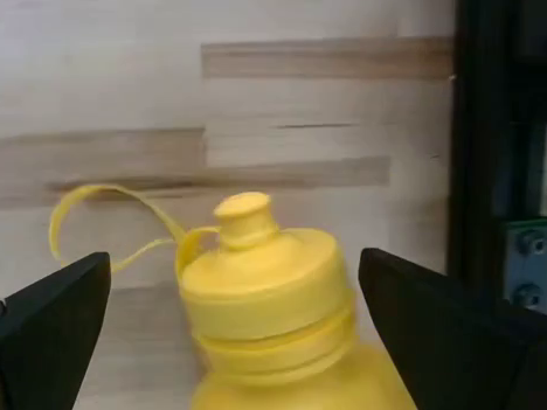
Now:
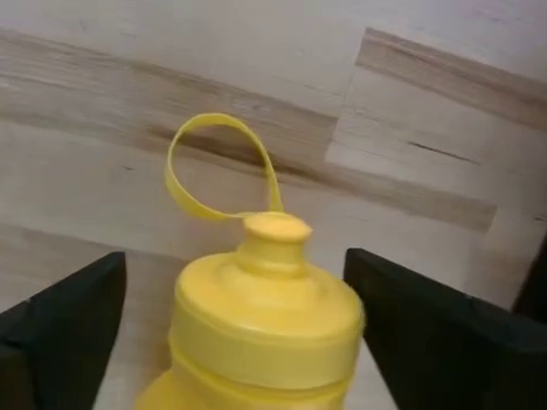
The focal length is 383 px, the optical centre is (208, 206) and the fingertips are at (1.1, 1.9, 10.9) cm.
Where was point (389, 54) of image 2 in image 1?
[230, 59]
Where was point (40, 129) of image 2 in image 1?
out of view
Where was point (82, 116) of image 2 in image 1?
out of view
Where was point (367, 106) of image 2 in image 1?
[228, 108]
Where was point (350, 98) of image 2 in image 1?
[209, 107]
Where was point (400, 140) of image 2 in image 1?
[272, 128]
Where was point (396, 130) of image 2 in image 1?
[265, 120]
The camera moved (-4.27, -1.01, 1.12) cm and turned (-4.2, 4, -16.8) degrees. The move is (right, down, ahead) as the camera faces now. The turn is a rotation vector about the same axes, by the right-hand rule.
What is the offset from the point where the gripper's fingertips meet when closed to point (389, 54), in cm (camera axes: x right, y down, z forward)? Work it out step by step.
In image 1: (230, 59)
Lens distortion: small
Corrected for the turn = (230, 59) rotated by (4.2, -4, 16.8) degrees = (251, 36)
Parallax in x = 251 - 389 = -138 px
Pixels from centre = 251 - 208 = 43 px
Depth = (focal length * move right - pixels from centre * move ahead) / parallax = (383 * (-4.27) - 43 * 1.12) / (-138) = (-1635.41 - 48.16) / (-138) = -1683.57 / (-138) = 12.2 cm
Right of the camera = (x - centre x) * depth / focal length = (389 - 208) * 12.2 / 383 = 5.8 cm
Down from the camera = (y - centre y) * depth / focal length = (54 - 206) * 12.2 / 383 = -4.8 cm
From the fingertips = (right, down, depth) - fingertips = (5.8, -4.8, 12.2) - (1.1, 1.9, 10.9) = (4.7, -6.7, 1.3) cm
Between the fingers? no
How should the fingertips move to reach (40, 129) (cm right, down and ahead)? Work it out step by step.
In image 1: out of view, so can't triangulate
Depth: about 11.6 cm
Right of the camera = (x - centre x) * depth / focal length = (40 - 208) * 11.6 / 383 = -5.1 cm
Down from the camera = (y - centre y) * depth / focal length = (129 - 206) * 11.6 / 383 = -2.3 cm
From the fingertips = (right, down, depth) - fingertips = (-5.1, -2.3, 11.6) - (1.1, 1.9, 10.9) = (-6.2, -4.2, 0.7) cm
Between the fingers? no
